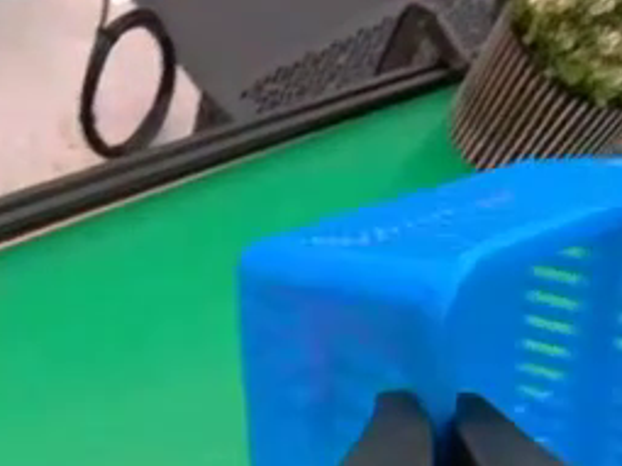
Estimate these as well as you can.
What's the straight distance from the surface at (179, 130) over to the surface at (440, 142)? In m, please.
Around 1.092m.

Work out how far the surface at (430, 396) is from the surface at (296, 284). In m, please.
Looks like 0.025m.

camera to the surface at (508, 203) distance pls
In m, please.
It's 0.135m away.

